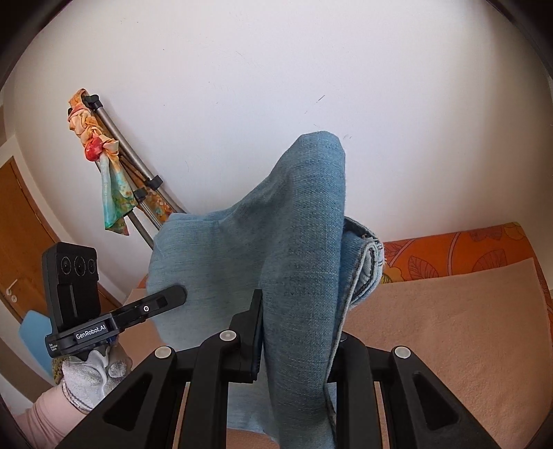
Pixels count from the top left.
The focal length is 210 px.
Which object has the greater depth, the jeans near (304,242) or the scarf near (111,193)?
=> The scarf.
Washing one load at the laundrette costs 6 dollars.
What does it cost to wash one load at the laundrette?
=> Washing one load costs 6 dollars.
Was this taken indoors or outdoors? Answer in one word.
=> Indoors
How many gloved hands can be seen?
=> One gloved hand can be seen.
Between the spot at pixel (406,151) and the spot at pixel (229,113), which is nearer the lens?
=> The spot at pixel (406,151).
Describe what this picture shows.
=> A piece of blue denim clothing is held up by black grippers above a tan surface with an orange patterned edge, in front of a white wall.
